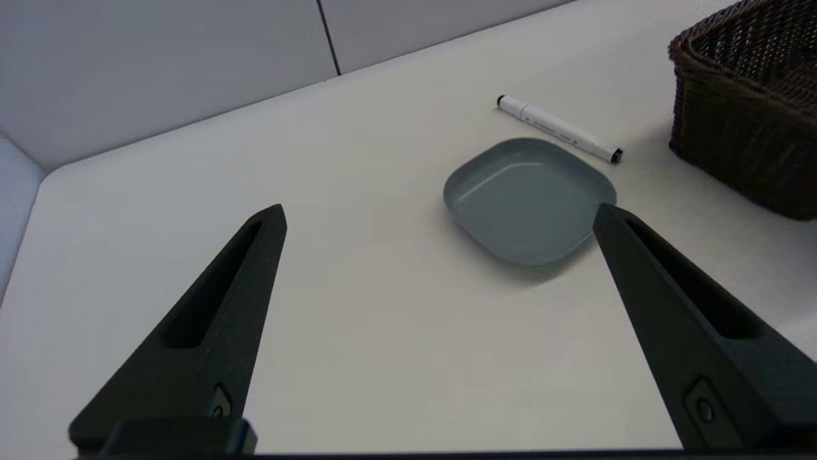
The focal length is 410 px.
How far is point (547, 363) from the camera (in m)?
0.294
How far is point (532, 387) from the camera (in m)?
0.284
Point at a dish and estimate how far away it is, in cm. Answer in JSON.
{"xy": [530, 198], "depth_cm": 38.6}
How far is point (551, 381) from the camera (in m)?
0.285
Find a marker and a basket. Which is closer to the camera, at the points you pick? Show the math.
Marker: at (559, 130), depth ~ 43.1 cm
Basket: at (747, 108), depth ~ 30.4 cm
Depths: 30.4 < 43.1
Answer: basket
